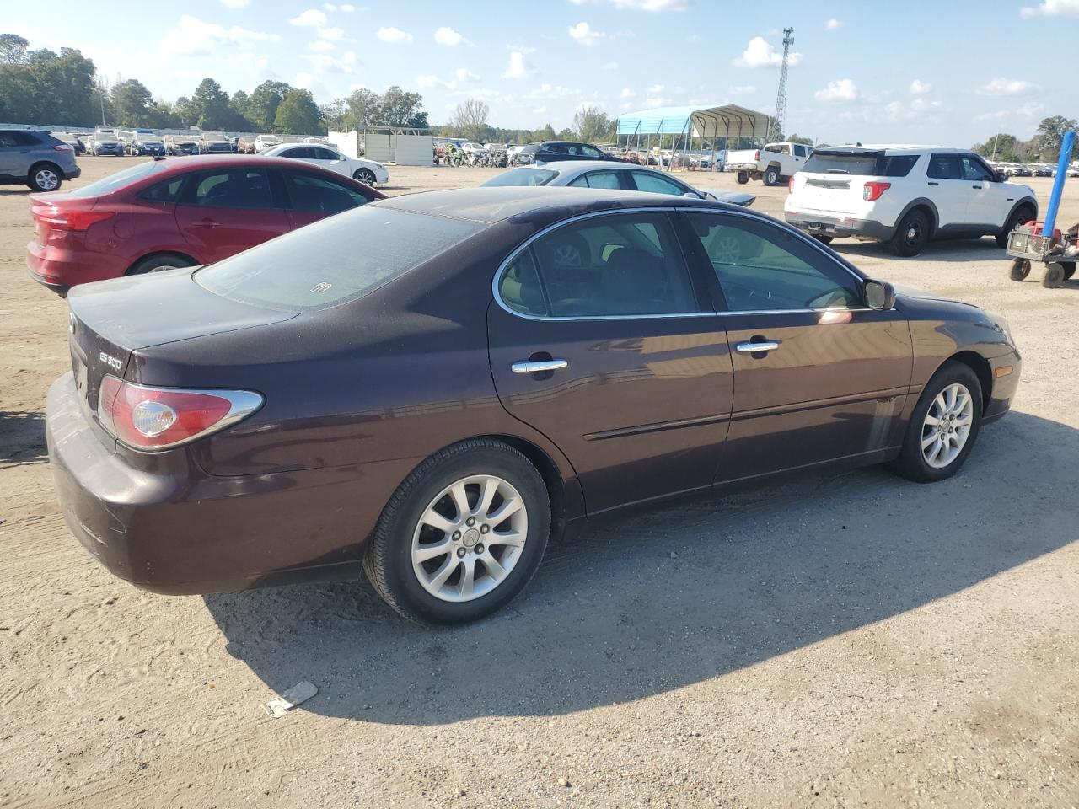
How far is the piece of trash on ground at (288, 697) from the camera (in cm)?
288.5
